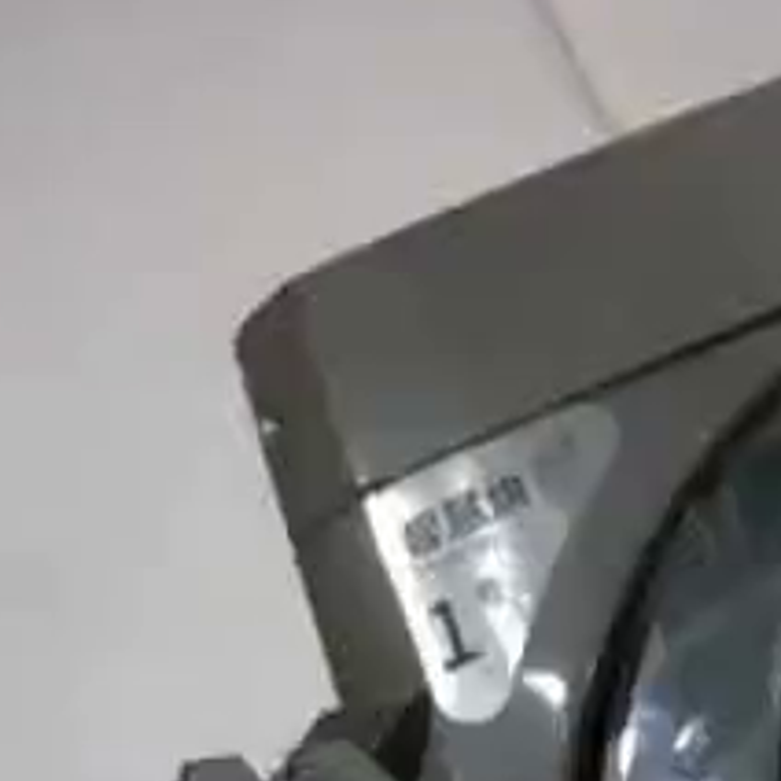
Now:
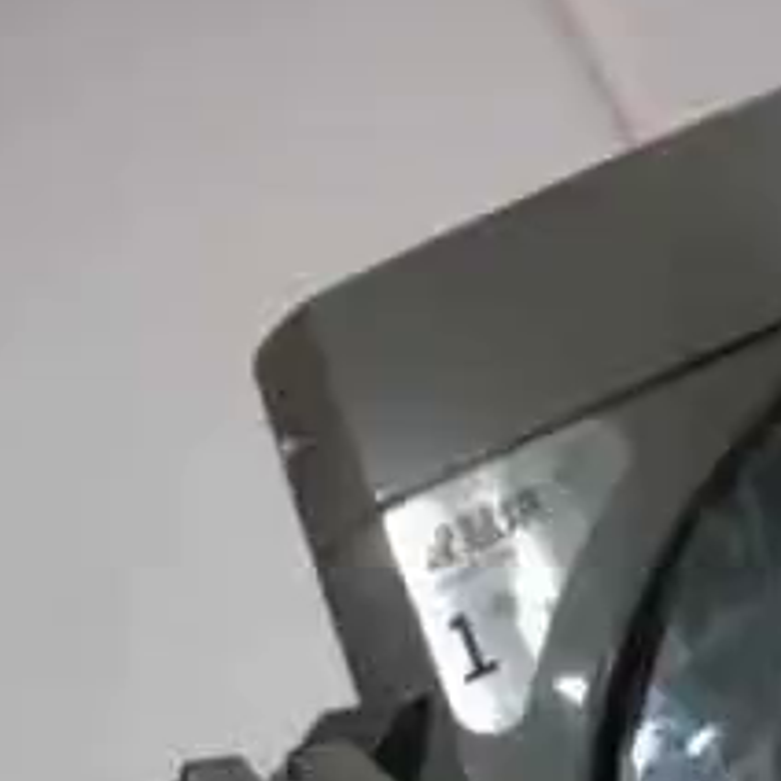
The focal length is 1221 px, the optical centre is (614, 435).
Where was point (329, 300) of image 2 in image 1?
[316, 281]
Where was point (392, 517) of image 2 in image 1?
[373, 503]
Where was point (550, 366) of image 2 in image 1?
[536, 354]
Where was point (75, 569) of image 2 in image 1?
[40, 558]
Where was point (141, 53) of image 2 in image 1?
[120, 38]
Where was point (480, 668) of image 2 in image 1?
[461, 656]
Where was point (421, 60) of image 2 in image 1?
[404, 53]
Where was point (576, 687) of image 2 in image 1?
[559, 681]
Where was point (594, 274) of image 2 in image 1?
[582, 262]
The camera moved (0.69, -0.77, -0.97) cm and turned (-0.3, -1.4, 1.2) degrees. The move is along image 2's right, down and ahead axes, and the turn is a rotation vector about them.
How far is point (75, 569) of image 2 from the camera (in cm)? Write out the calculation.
Match in image 1: (40, 558)
Lens distortion: small
Without the rotation = (40, 558) rotated by (0.3, 1.4, -1.2) degrees = (79, 562)
Parallax in y = 562 - 569 = -7 px, too small to triangulate
Depth: about 137.5 cm
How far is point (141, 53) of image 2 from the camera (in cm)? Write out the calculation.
Match in image 1: (120, 38)
Lens distortion: small
Without the rotation = (120, 38) rotated by (0.3, 1.4, -1.2) degrees = (145, 45)
Parallax in y = 45 - 53 = -8 px, too small to triangulate
Depth: about 173.7 cm
